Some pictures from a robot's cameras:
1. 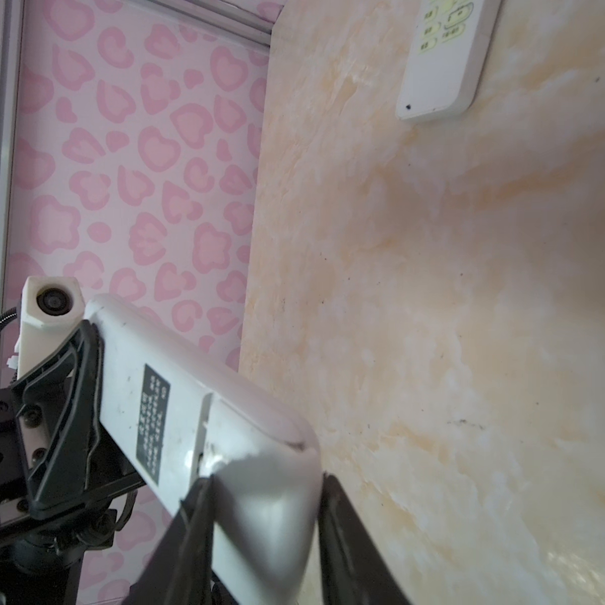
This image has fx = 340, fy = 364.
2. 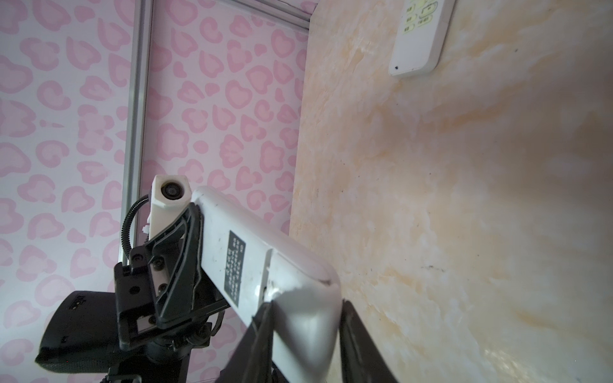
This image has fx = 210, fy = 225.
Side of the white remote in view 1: right.
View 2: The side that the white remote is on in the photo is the right.
